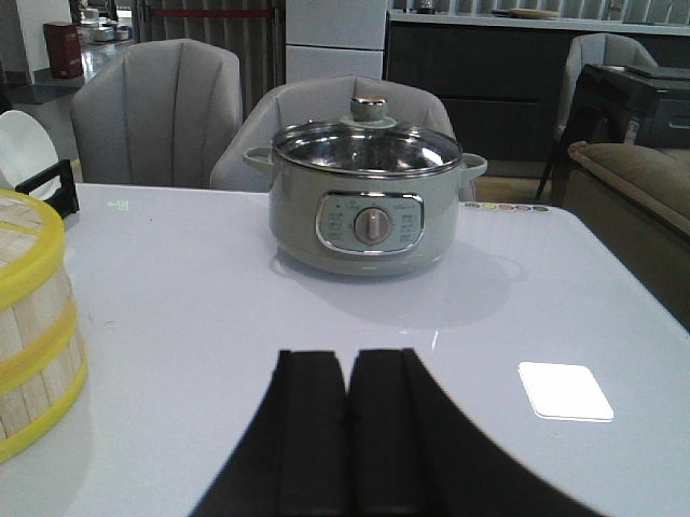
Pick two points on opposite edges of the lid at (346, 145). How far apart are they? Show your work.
True size ≈ 23.1 cm
Opposite edges: (274, 145), (458, 145)
Apparent size = 458 - 274 = 184 px
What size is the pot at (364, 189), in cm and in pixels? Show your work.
True size ≈ 24.8 cm
Opposite edges: (272, 142), (451, 241)
Apparent size = √((451 - 272)² + (241 - 142)²) = 205 px
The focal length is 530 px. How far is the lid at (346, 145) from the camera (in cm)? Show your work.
Depth = focal length × true size / apparent size = 530 × 23.1 / 184 = 66.5 cm
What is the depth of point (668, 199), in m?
1.222
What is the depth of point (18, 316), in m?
0.366
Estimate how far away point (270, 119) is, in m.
0.997
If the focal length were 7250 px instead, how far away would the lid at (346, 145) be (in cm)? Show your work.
Depth = focal length × true size / apparent size = 7250 × 23.1 / 184 = 910.2 cm
